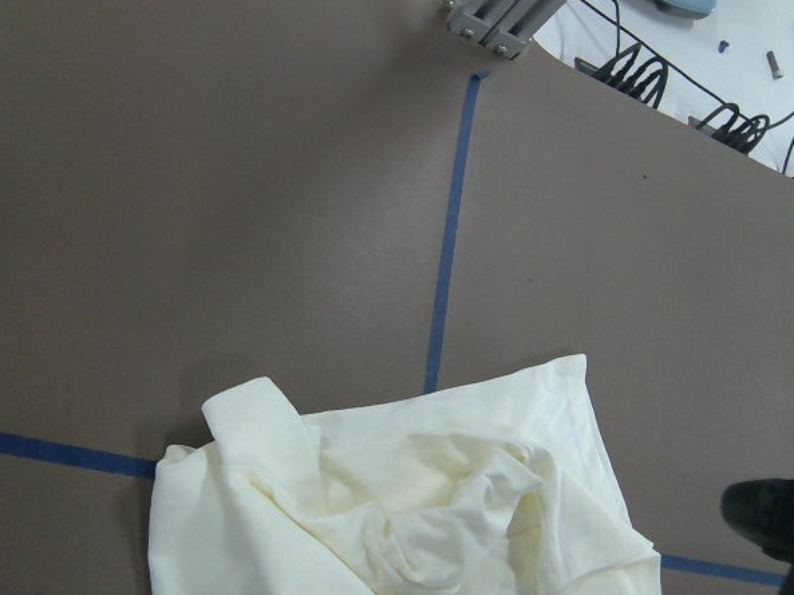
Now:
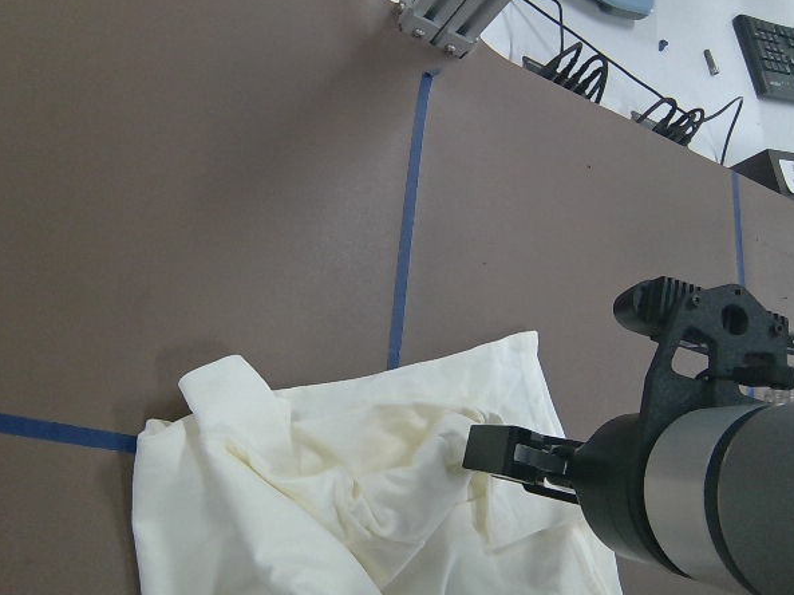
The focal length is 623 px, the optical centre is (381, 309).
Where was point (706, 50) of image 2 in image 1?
[769, 51]
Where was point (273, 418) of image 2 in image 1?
[301, 448]
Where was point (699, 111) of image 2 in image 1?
[764, 118]
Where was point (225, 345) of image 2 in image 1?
[252, 364]
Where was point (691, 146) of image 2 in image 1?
[752, 154]
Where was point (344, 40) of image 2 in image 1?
[388, 40]
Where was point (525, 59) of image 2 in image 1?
[577, 61]
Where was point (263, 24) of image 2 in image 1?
[302, 22]
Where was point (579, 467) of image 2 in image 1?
moved
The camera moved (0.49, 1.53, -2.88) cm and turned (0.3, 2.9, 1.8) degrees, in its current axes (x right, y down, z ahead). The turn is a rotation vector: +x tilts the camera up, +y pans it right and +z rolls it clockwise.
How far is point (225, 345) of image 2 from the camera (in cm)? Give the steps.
Same point in image 1: (252, 364)
Lens distortion: small
Without the rotation = (252, 364) rotated by (-0.3, -2.9, -1.8) degrees = (221, 373)
Shift in y = 373 - 345 = 28 px
Pixels from centre = 373 - 309 = 64 px
Depth = (focal length * move down - pixels from centre * move ahead) / shift = (623 * 1.53 - 64 * (-2.88)) / 28 = (953.19 - (-184.32)) / 28 = 1137.51 / 28 = 40.6 cm
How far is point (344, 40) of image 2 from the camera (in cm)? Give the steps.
Same point in image 1: (388, 40)
Lens distortion: small
Without the rotation = (388, 40) rotated by (-0.3, -2.9, -1.8) degrees = (348, 44)
Shift in x = 348 - 344 = 4 px, too small to triangulate
Estimated depth ≈ 50.8 cm
